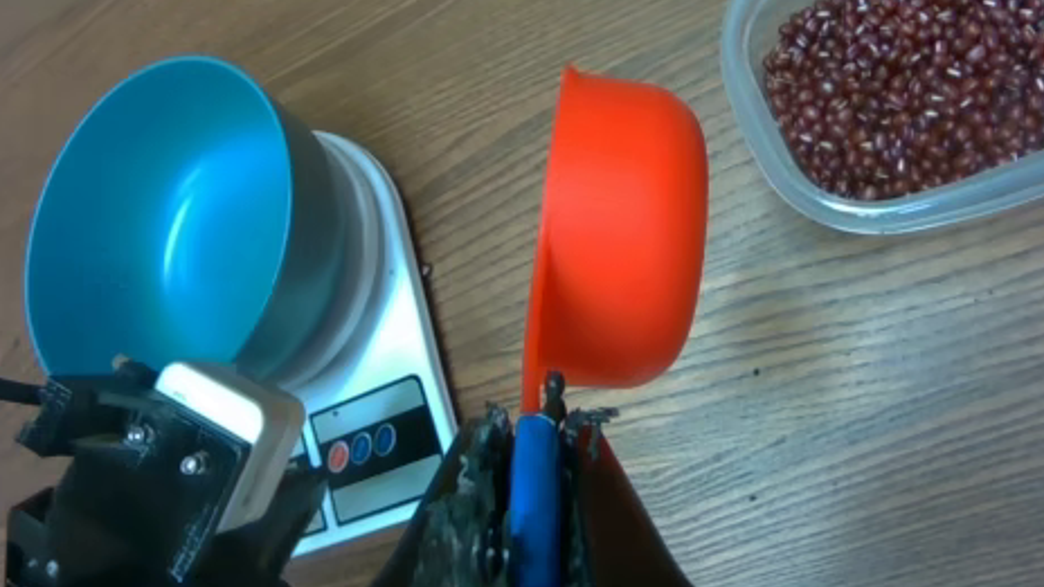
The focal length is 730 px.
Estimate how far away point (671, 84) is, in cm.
36.4
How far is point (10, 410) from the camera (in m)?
0.492
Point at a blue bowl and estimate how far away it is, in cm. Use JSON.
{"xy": [187, 244], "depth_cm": 40.5}
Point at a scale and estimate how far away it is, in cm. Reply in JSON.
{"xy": [367, 374], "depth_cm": 36.3}
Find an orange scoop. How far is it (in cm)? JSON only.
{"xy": [622, 208], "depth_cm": 10.1}
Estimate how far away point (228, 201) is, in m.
0.401
